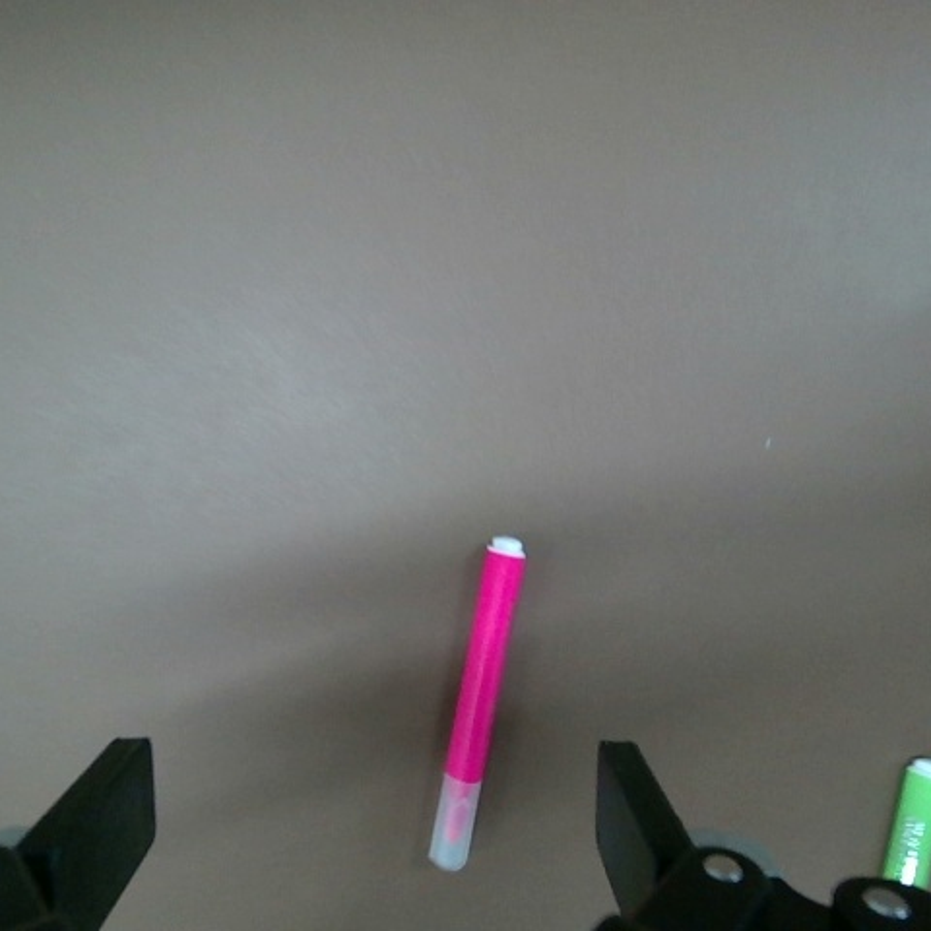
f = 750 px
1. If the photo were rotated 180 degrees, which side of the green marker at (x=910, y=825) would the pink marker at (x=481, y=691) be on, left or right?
right
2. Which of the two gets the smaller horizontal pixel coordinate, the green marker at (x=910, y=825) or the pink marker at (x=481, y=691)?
the pink marker
